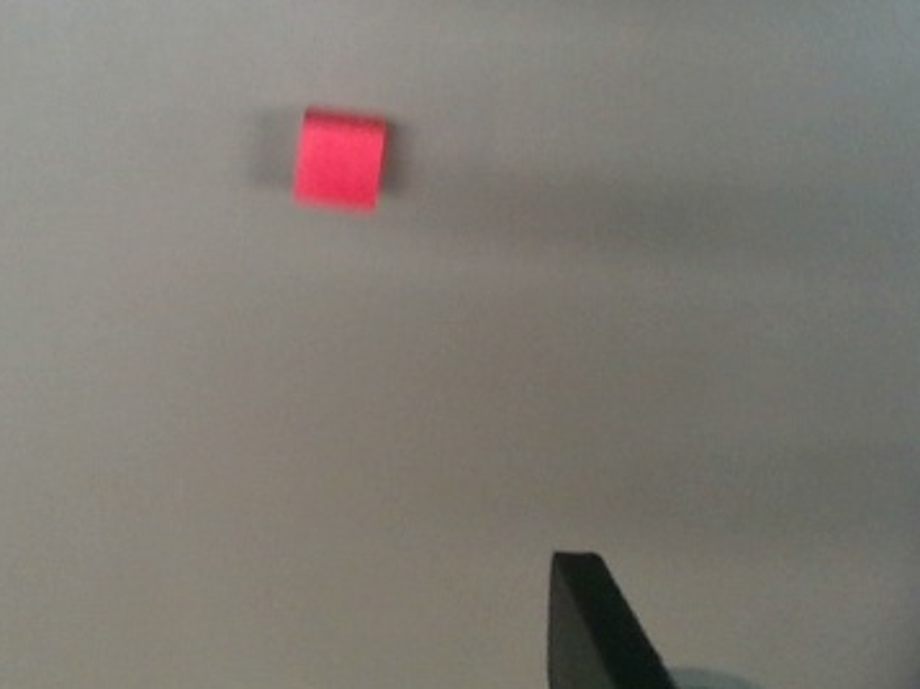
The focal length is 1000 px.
The small red cube near x=340, y=152 within 20 inches of the fingers' ends?
Options: No | Yes
Yes
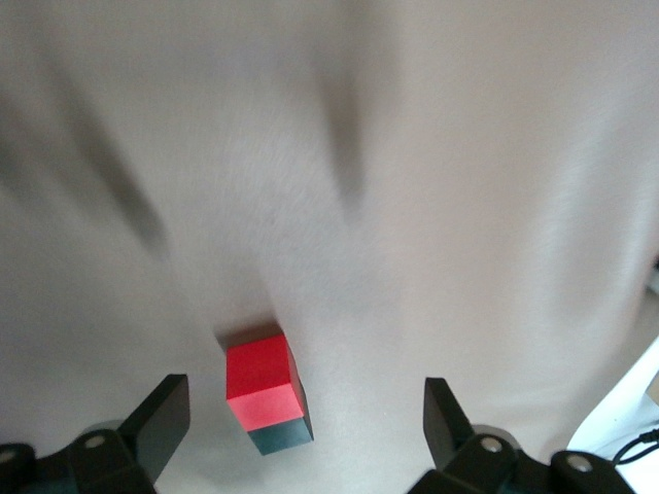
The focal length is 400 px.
The small red cube near x=264, y=390 within 4 inches of the fingers' ends?
Options: Yes | No
Yes
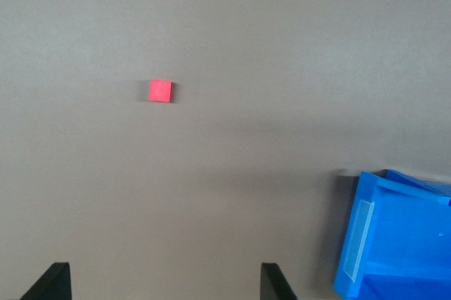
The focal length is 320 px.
The small red cube near x=159, y=87 within 30 inches of the fingers' ends?
Options: Yes | No
Yes
